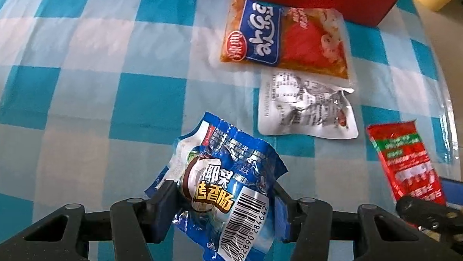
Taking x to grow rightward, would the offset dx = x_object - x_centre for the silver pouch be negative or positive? Positive
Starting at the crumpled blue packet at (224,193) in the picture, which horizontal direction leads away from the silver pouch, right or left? Left
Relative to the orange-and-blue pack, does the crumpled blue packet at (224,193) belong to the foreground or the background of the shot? The foreground
